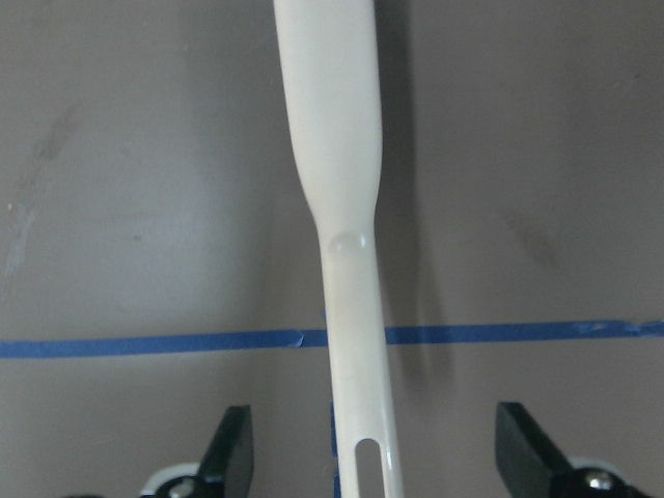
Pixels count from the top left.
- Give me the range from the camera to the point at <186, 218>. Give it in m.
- 0.259 m
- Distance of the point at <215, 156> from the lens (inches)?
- 10.0 in
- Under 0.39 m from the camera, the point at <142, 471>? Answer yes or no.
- yes
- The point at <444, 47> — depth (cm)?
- 24.0 cm
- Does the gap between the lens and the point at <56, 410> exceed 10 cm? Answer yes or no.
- yes
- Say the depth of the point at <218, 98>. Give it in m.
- 0.248 m
